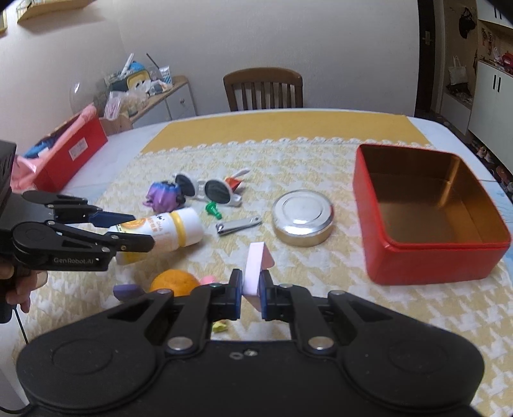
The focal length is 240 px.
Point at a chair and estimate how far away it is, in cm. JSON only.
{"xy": [260, 85], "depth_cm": 108.1}
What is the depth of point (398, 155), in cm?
28.9
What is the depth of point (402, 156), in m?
0.29
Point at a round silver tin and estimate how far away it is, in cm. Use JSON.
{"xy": [302, 217], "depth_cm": 26.8}
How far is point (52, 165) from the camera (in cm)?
46.6
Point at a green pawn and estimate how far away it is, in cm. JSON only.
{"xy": [212, 208], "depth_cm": 32.4}
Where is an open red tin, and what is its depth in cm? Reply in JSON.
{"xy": [430, 212], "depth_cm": 26.3}
